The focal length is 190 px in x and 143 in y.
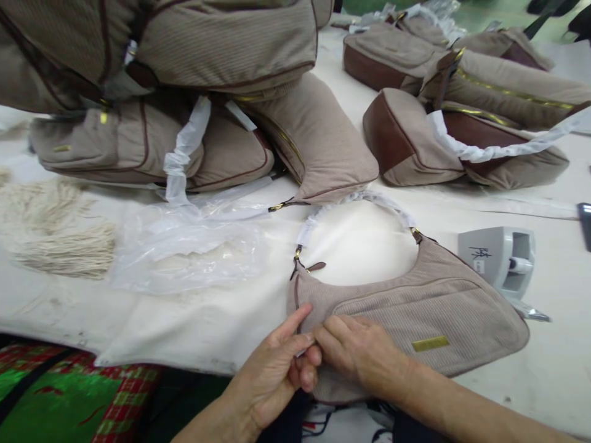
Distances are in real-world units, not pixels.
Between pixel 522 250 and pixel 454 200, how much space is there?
206 millimetres

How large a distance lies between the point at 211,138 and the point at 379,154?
378 millimetres

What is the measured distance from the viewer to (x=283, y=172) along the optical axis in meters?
0.486

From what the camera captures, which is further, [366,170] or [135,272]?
[366,170]

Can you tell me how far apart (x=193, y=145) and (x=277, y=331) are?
1.273 feet

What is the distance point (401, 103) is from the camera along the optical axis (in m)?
0.417

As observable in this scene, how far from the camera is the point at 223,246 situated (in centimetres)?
41.8

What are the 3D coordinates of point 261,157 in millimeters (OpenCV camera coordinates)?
(-67, -168, 387)

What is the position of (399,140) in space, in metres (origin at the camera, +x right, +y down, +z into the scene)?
(0.231, -0.237, 0.402)

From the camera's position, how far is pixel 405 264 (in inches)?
15.76

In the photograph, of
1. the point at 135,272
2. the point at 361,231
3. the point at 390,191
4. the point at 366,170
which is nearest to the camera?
the point at 135,272

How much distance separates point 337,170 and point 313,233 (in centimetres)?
18.1

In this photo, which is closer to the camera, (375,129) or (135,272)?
(135,272)

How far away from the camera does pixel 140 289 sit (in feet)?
1.091

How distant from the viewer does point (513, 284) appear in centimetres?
31.2

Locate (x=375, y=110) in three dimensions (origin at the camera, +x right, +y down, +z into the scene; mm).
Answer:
(199, -365, 455)

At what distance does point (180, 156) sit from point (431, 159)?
18.20 inches

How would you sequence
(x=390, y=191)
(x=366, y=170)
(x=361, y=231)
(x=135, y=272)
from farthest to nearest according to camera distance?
(x=390, y=191) > (x=361, y=231) > (x=366, y=170) > (x=135, y=272)

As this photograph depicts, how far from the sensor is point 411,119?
399 millimetres

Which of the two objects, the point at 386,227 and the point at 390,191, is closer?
the point at 386,227

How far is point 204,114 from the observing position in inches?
11.90

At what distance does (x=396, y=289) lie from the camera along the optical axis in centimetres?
27.1

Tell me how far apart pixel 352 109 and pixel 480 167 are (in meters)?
0.534
